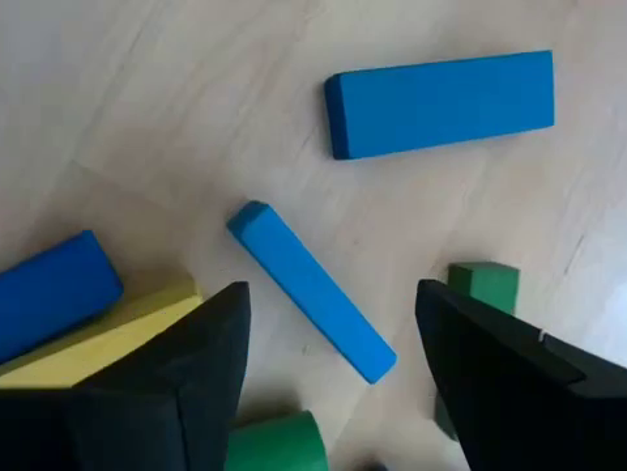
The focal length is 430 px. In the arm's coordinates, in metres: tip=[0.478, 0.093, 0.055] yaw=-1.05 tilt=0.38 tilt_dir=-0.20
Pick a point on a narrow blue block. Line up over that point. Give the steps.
Narrow blue block: at (260, 230)
Going straight down, the gripper lands at: (293, 282)
Gap right in the image ≈ -0.011 m
Gap up in the image ≈ 0.018 m
Image right, in the arm's axes = (cos(yaw), sin(yaw)) = (cos(-1.05), sin(-1.05)) = (0.498, -0.867)
Image up, in the arm's axes = (-sin(yaw), cos(yaw)) = (0.867, 0.498)
Move = gap right × image right + gap up × image up = -0.011 × (0.498, -0.867) + 0.018 × (0.867, 0.498) = (0.010, 0.019) m
New position = tip + move = (0.478, 0.093) + (0.010, 0.019) = (0.488, 0.112) m
Distance to move = √(0.010² + 0.019²) = 0.021 m
Lined up already (within 0.02 m)? 0.021 ≥ 0.02, so no
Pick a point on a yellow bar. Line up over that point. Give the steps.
Yellow bar: at (63, 361)
Going straight down, the gripper lands at: (293, 282)
Gap right in the image ≈ -0.072 m
Gap up in the image ≈ -0.021 m
Image right, in the arm's axes = (cos(yaw), sin(yaw)) = (cos(-1.05), sin(-1.05)) = (0.498, -0.867)
Image up, in the arm's axes = (-sin(yaw), cos(yaw)) = (0.867, 0.498)
Move = gap right × image right + gap up × image up = -0.072 × (0.498, -0.867) + (-0.021) × (0.867, 0.498) = (-0.054, 0.052) m
New position = tip + move = (0.478, 0.093) + (-0.054, 0.052) = (0.424, 0.145) m
Distance to move = √((-0.054)² + 0.052²) = 0.075 m
Lined up already (within 0.02 m)? 0.075 ≥ 0.02, so no
